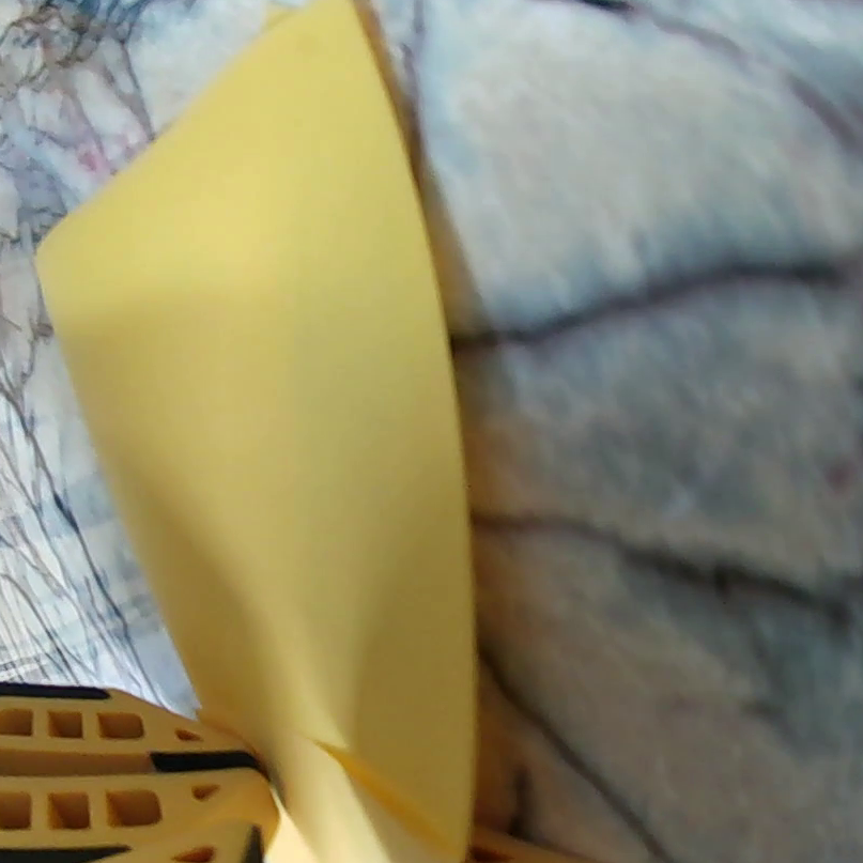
From the wrist cam's point of view, where is the paper located at (245, 307) relative to the gripper's aim, horizontally and vertically? (Unit: mm) No need to be exact.
=> Move the gripper 17 millimetres left and 55 millimetres up.
Work out how far the paper located at (245, 307) is from the camera's viewpoint. (Unit: mm) No need to be exact.
=> 99 millimetres or so.
